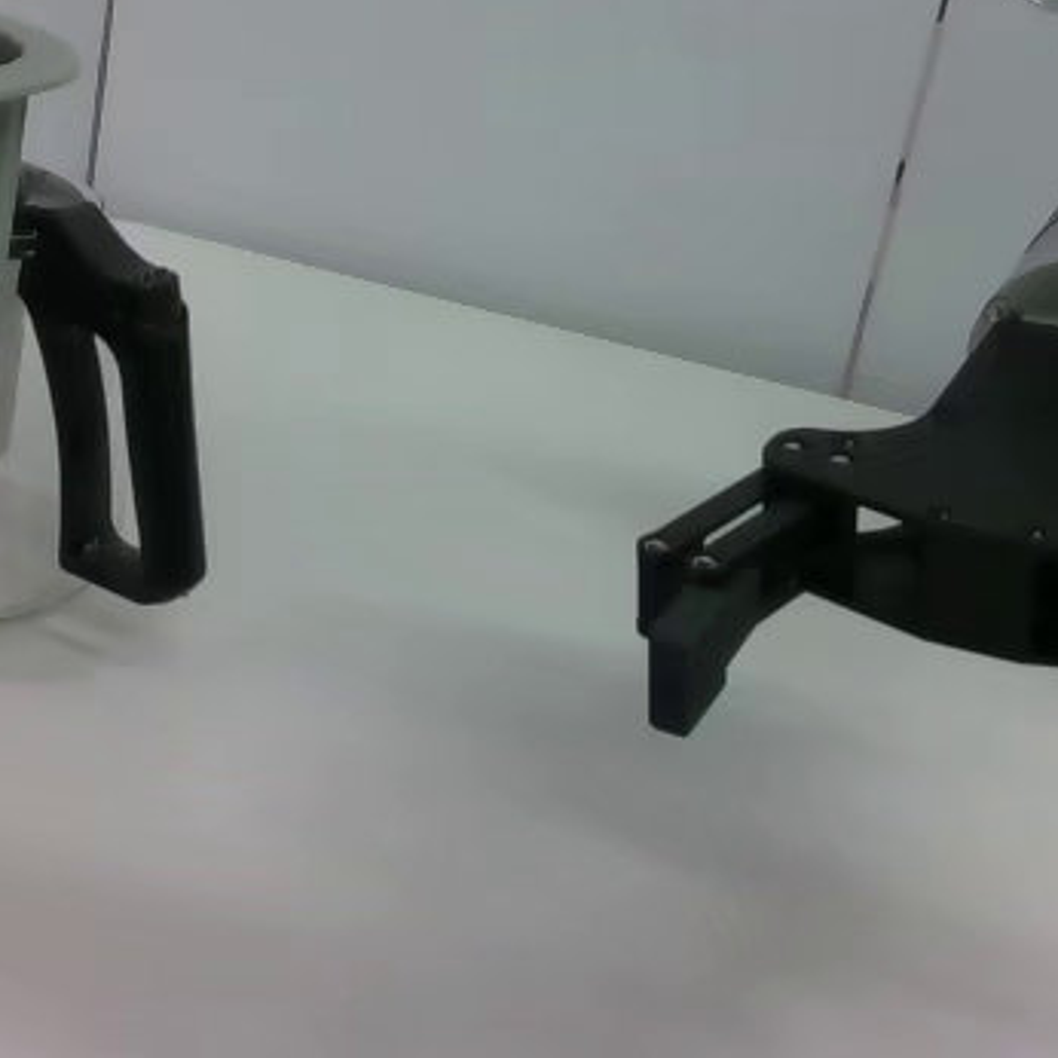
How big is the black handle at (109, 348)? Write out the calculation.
True span ~ 11.1 cm
Edges: (87, 200), (149, 602)
Span in pixels = sqrt((149 - 87)**2 + (602 - 200)**2) = 407 px
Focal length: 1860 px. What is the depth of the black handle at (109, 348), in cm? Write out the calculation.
Depth = focal length * true span / span in pixels = 1860 * 11.1 / 407 = 50.7 cm
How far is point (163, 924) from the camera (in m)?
0.41
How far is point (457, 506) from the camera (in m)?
0.66
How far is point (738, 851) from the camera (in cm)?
47.6
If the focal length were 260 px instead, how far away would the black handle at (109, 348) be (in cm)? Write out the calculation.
Depth = focal length * true span / span in pixels = 260 * 11.1 / 407 = 7.1 cm
